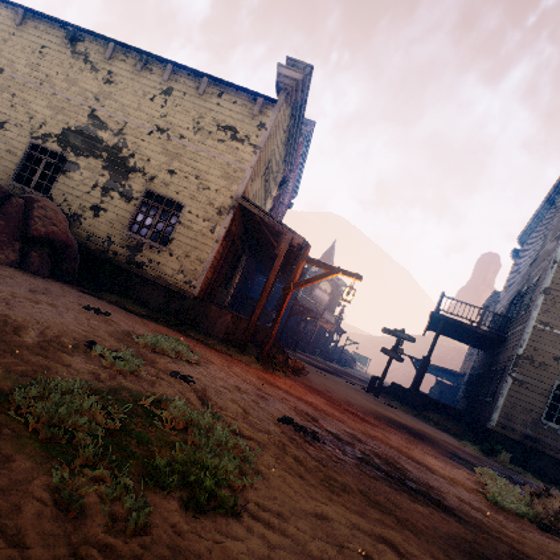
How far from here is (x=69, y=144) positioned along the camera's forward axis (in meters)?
12.2

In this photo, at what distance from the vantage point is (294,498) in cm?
332

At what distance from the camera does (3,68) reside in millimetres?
12337

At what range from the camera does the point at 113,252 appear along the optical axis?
11957 mm

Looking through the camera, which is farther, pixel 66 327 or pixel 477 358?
pixel 477 358

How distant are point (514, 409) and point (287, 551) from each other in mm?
16470

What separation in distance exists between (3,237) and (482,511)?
33.0 feet

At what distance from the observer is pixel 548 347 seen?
54.4 feet

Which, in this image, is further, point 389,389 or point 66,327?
point 389,389

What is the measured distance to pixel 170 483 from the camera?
256 cm

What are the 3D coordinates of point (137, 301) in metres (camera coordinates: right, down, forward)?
(-4.23, 0.61, 11.96)

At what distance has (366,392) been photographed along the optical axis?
20319mm

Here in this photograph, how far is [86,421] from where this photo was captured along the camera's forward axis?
2775mm

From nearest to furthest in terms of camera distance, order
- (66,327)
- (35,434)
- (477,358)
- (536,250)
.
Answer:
(35,434), (66,327), (536,250), (477,358)

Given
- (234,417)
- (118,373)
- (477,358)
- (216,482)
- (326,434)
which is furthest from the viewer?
(477,358)

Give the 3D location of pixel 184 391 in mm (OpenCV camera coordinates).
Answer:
(-1169, 1331, 5002)

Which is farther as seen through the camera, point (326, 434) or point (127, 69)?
point (127, 69)

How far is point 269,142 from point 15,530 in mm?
13031

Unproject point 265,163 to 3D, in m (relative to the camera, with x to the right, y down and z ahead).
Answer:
(-0.58, -4.01, 14.49)

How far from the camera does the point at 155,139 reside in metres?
12.3

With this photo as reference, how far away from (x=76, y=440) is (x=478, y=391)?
2312cm

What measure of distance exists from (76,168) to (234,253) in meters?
6.36

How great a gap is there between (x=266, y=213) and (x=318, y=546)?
10282mm
